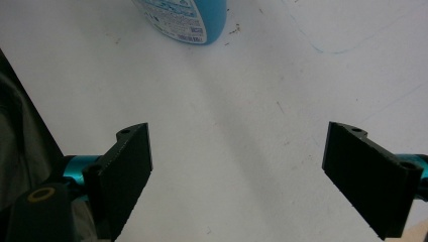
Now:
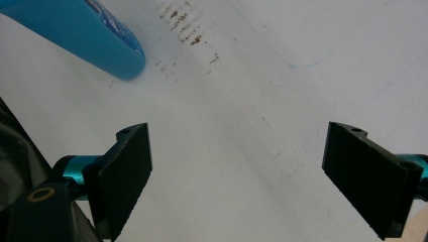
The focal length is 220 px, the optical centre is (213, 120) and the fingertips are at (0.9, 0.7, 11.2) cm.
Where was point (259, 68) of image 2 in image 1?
[283, 47]
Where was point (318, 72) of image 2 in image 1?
[345, 61]
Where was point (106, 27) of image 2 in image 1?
out of view
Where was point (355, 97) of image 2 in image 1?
[381, 94]
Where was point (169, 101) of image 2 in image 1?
[179, 69]
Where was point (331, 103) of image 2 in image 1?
[353, 97]
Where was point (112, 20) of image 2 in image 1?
out of view
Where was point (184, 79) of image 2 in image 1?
[198, 47]
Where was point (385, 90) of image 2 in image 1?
[414, 91]
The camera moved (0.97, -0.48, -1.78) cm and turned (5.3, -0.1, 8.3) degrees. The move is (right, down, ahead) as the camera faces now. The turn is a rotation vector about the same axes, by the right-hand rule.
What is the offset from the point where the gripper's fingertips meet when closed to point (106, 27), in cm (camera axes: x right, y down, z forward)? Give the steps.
Same point in image 1: out of view, so can't triangulate
Depth ≈ 18.4 cm
Right of the camera = (x − centre x) × depth / focal length = (106 − 213) × 18.4 / 220 = -8.9 cm
Down from the camera = (y − centre y) × depth / focal length = (27 − 120) × 18.4 / 220 = -7.8 cm
Offset = (right, down, depth) − fingertips = (-8.9, -7.8, 18.4) − (0.9, 0.7, 11.2) = (-9.8, -8.5, 7.2) cm
Between the fingers? no
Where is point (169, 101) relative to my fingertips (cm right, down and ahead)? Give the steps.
Same point in image 1: (179, 69)
Lens distortion: small
Corrected for the turn = (179, 69) rotated by (-5.3, 0.1, -8.3) degrees = (174, 95)
Disparity in y = 95 − 101 = -6 px, too small to triangulate
Depth ≈ 26.6 cm
Right of the camera = (x − centre x) × depth / focal length = (169 − 213) × 26.6 / 220 = -5.3 cm
Down from the camera = (y − centre y) × depth / focal length = (101 − 120) × 26.6 / 220 = -2.3 cm
Offset = (right, down, depth) − fingertips = (-5.3, -2.3, 26.6) − (0.9, 0.7, 11.2) = (-6.2, -3.0, 15.4) cm
Between the fingers? no
